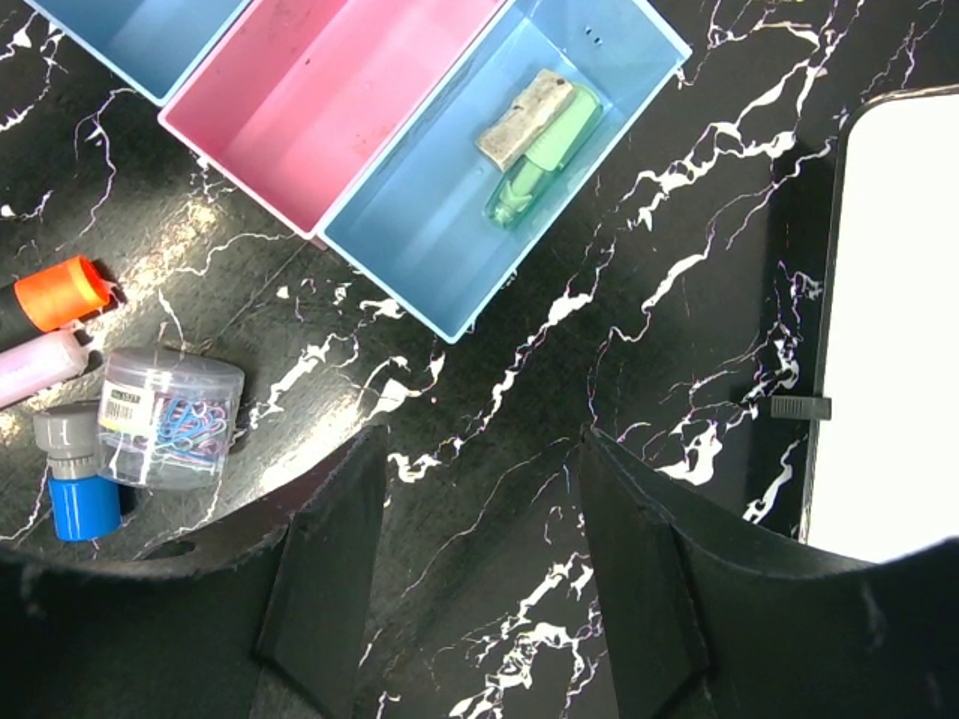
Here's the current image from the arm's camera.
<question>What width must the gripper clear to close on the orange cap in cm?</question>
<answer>Approximately 2.6 centimetres.</answer>
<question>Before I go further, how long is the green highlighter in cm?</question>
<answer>Approximately 8.3 centimetres.</answer>
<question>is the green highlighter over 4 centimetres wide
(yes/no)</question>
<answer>No.</answer>
